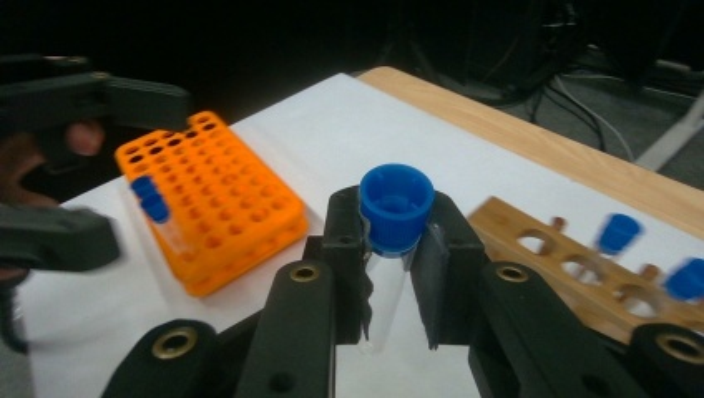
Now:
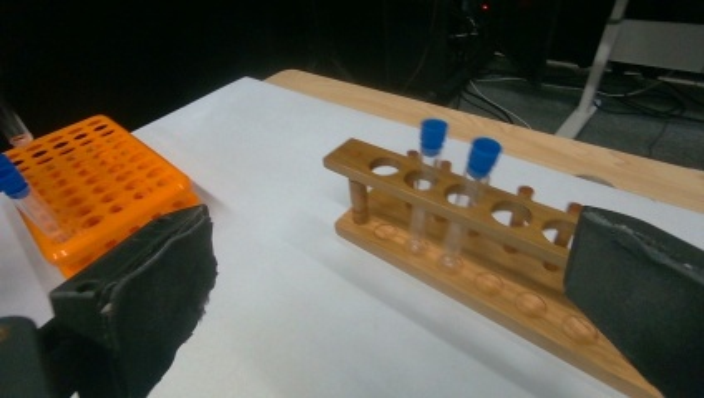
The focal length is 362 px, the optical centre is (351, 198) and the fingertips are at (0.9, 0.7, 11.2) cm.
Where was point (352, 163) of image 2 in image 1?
[499, 232]
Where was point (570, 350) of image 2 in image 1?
out of view
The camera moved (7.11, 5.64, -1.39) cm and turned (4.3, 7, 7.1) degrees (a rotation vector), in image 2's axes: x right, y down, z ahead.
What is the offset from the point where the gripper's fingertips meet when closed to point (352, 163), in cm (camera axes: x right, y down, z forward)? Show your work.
In image 1: (499, 232)
Lens distortion: small
Corrected for the turn = (499, 232) rotated by (-4.3, -7, -7.1) degrees = (455, 242)
Parallax in x = 455 − 352 = 103 px
Pixels from centre = 455 − 351 = 104 px
Depth = (focal length × move right − pixels from centre × move ahead) / parallax = (362 × 7.11 − 104 × (-1.39)) / 103 = (2573.82 − (-144.56)) / 103 = 2718.38 / 103 = 26.4 cm
Right of the camera = (x − centre x) × depth / focal length = (352 − 351) × 26.4 / 362 = 0.1 cm
Down from the camera = (y − centre y) × depth / focal length = (163 − 198) × 26.4 / 362 = -2.6 cm
From the fingertips = (right, down, depth) − fingertips = (0.1, -2.6, 26.4) − (0.9, 0.7, 11.2) = (-0.8, -3.3, 15.2) cm
Between the fingers? no
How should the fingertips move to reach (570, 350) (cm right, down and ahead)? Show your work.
In image 1: out of view, so can't triangulate
Depth by eye ≈ 21.9 cm
Right of the camera ≈ 13.4 cm
Down from the camera ≈ 9.3 cm
From the fingertips = (right, down, depth) − fingertips = (13.4, 9.3, 21.9) − (0.9, 0.7, 11.2) = (12.5, 8.6, 10.7) cm
Between the fingers? no
